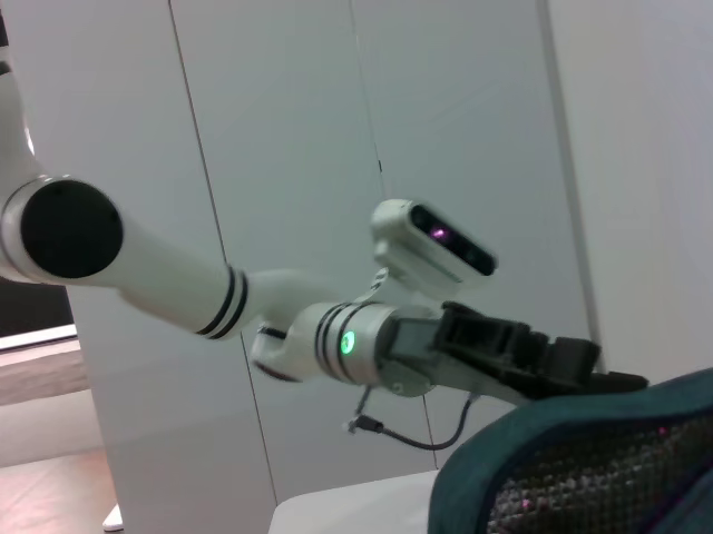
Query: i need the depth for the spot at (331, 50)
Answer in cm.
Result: around 133.7 centimetres
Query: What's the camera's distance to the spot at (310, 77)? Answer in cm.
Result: around 134.2 centimetres
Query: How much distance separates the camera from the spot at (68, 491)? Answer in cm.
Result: around 291.4 centimetres
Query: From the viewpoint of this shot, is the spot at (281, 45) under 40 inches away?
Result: no
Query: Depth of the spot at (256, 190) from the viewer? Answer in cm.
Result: around 136.5 centimetres
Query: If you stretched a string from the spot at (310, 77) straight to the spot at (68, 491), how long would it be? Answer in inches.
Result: around 93.0 inches
